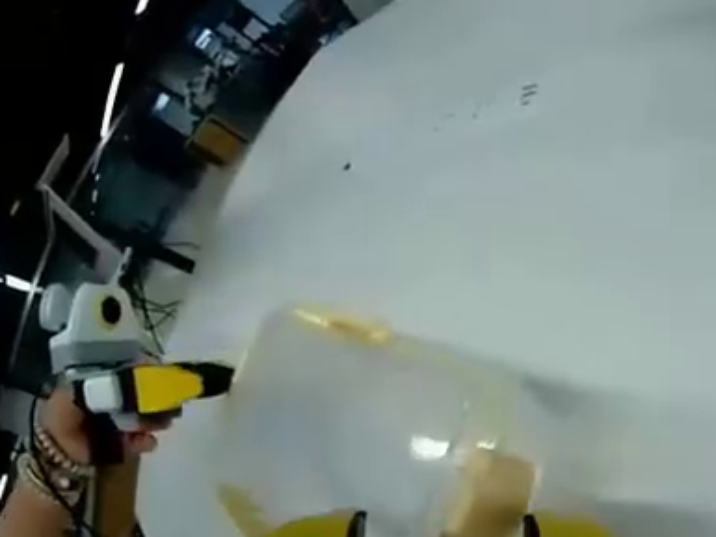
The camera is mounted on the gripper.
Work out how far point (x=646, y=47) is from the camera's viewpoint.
209 millimeters.
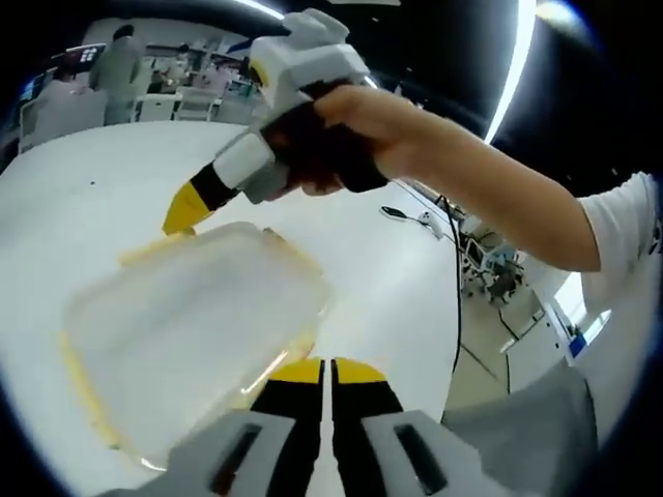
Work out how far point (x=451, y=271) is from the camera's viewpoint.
524 millimeters.
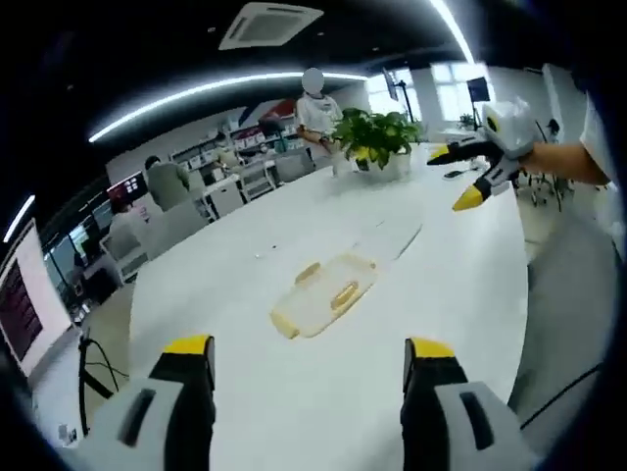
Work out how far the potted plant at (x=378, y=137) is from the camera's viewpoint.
679 millimeters.
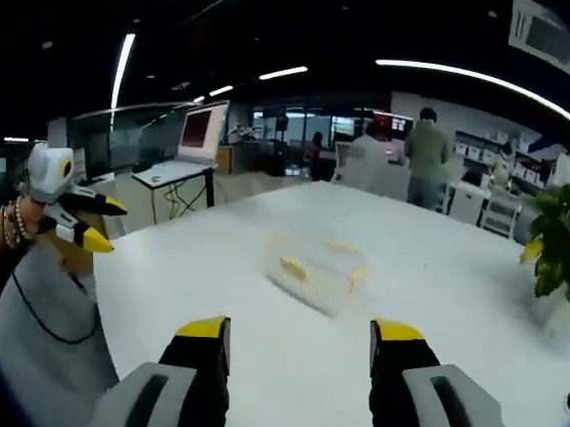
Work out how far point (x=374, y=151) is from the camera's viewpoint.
2268 millimeters.
